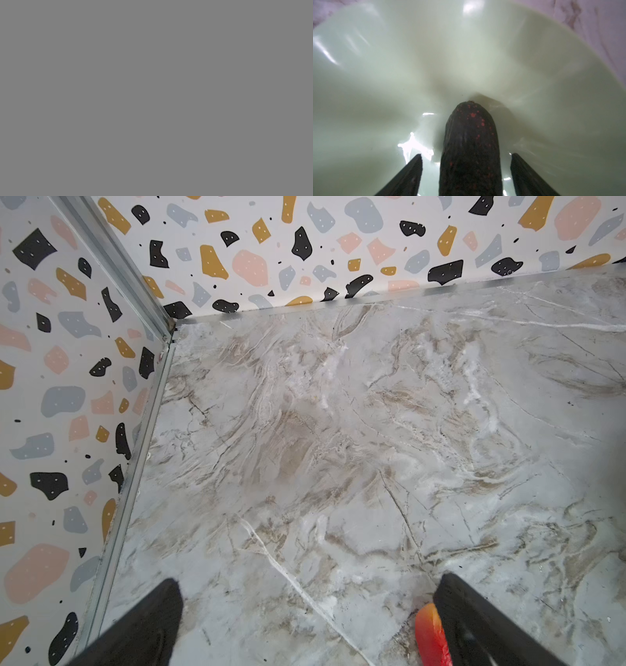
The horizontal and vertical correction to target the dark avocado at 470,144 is 0 cm right and 3 cm up.
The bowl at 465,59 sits 8 cm from the gripper's fingertips.
